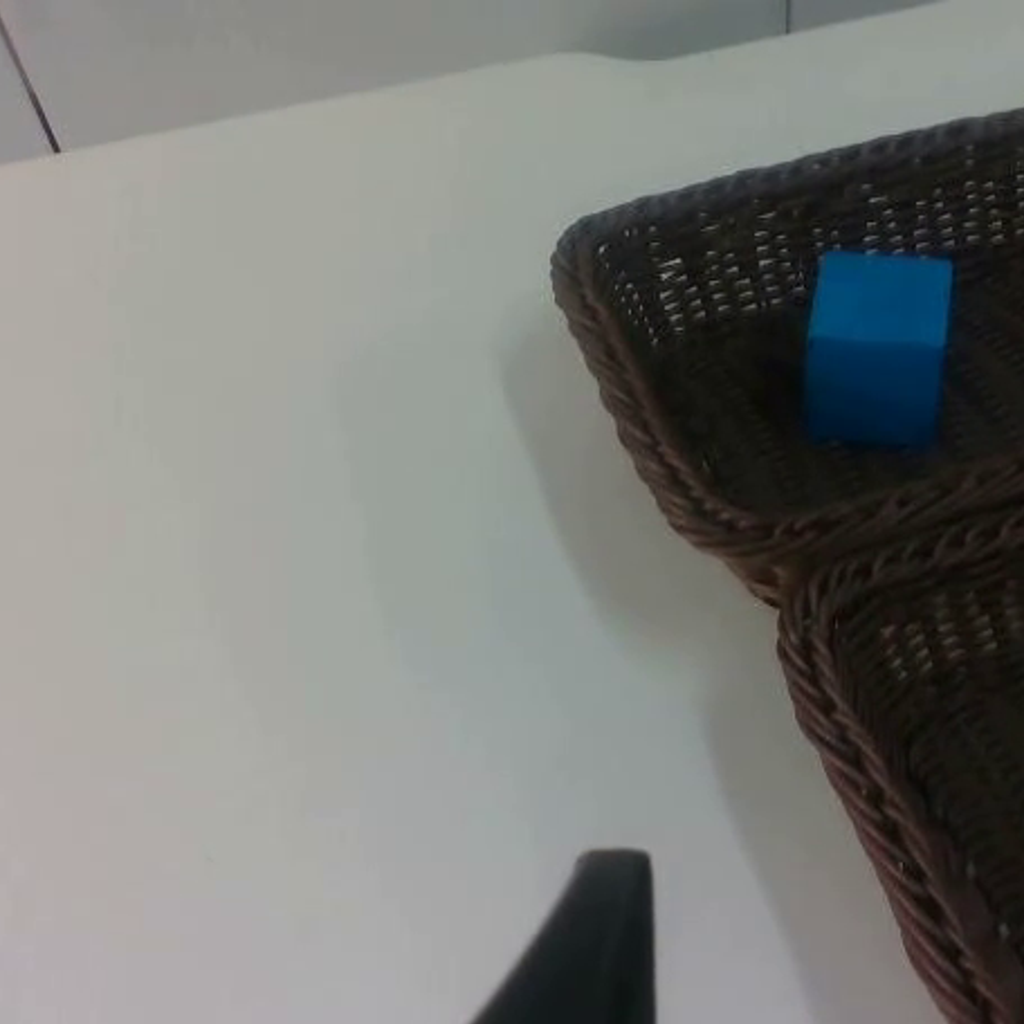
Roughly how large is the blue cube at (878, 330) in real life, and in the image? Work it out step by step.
Physical size ≈ 7.0 cm
Edge pixels: (869, 444), (884, 256)
Size in pixels = sqrt((884 - 869)^2 + (444 - 256)^2) = 189 px
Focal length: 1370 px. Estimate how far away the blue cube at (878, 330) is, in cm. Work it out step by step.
Distance from the camera = focal length * physical size / size in pixels = 1370 * 7.0 / 189 = 50.7 cm
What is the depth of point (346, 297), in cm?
61.8
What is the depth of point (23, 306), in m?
0.62
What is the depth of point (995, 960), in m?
0.35
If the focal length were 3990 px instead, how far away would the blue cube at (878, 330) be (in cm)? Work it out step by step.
Distance from the camera = focal length * physical size / size in pixels = 3990 * 7.0 / 189 = 147.8 cm
